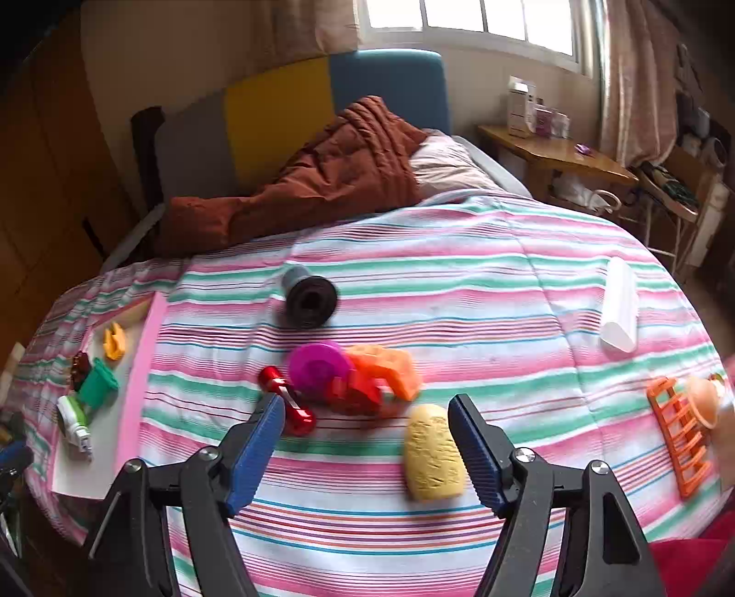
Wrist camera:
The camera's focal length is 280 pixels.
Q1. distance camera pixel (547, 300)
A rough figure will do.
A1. 28 centimeters.

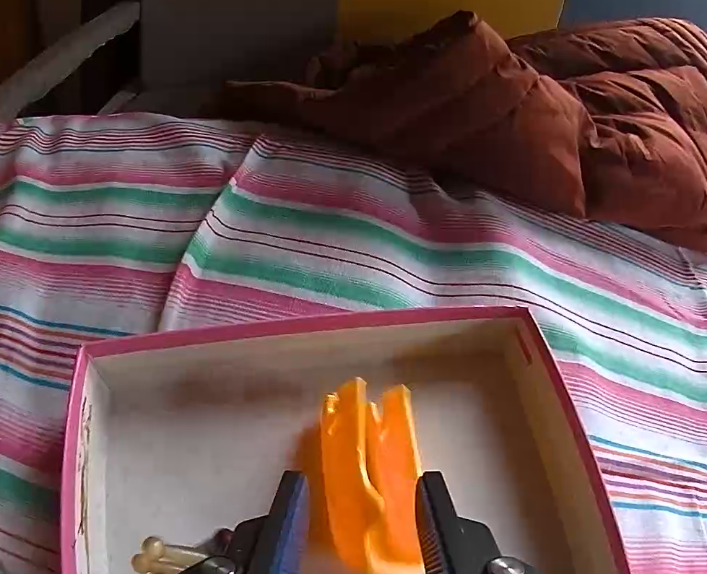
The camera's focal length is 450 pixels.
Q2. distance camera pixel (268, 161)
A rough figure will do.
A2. 27 centimeters.

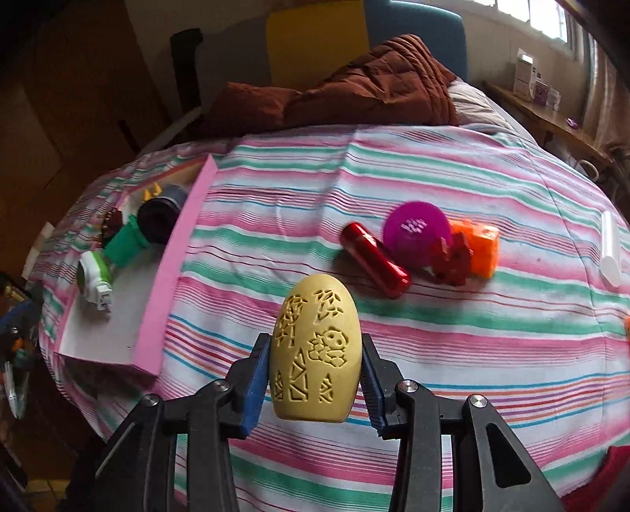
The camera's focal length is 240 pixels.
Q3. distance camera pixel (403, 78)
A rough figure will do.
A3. 32 centimeters.

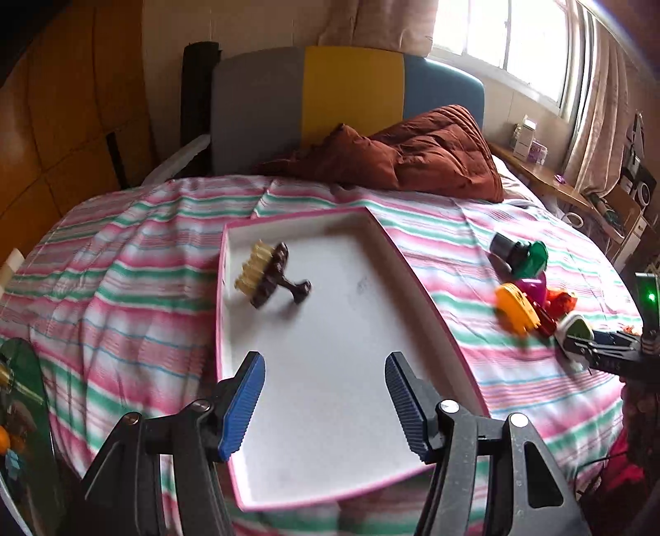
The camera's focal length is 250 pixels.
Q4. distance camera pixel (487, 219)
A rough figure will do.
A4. 40 centimeters.

